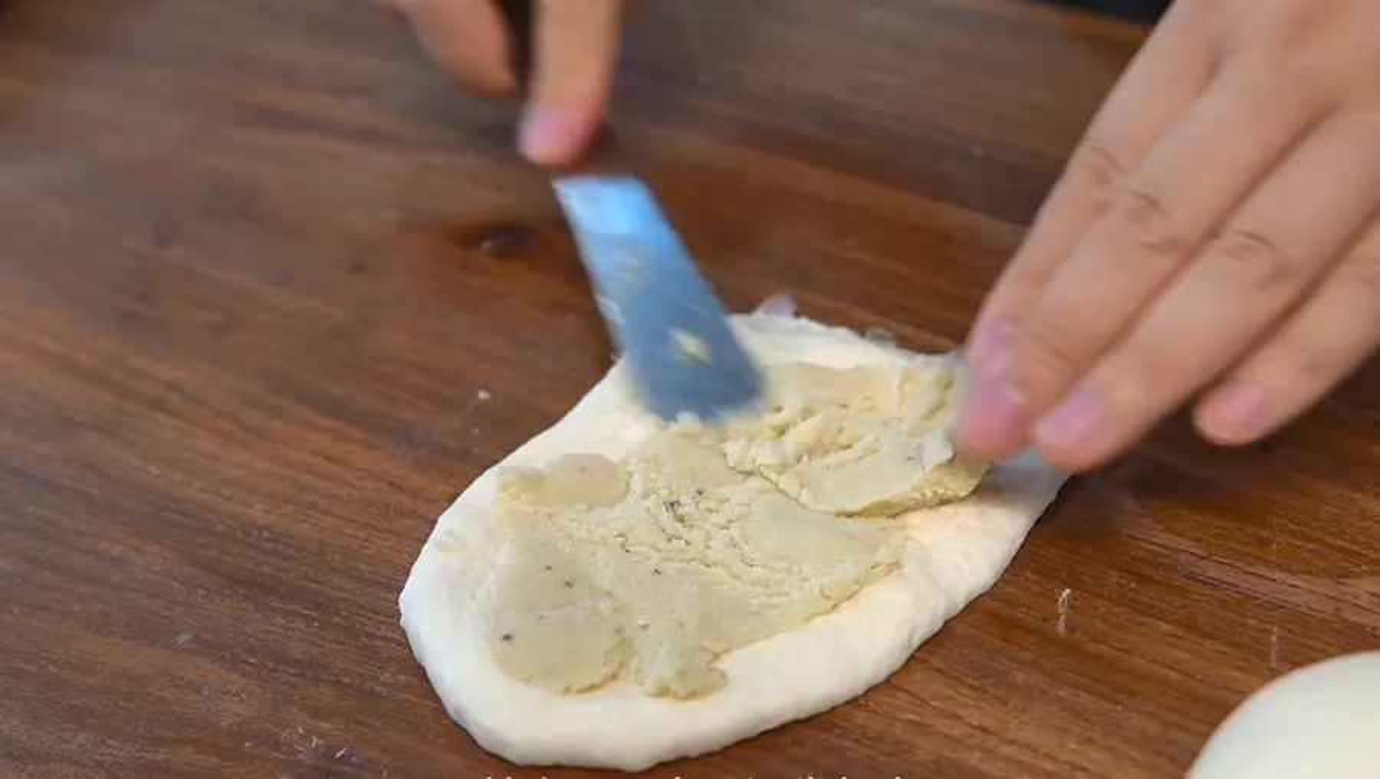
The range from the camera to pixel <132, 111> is 54.2 cm.
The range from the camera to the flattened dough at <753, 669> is 39.1 cm.
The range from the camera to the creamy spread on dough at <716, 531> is 41.0 cm.
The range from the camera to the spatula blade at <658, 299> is 43.9 cm.
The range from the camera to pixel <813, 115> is 51.9 cm.
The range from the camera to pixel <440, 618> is 40.2 cm.
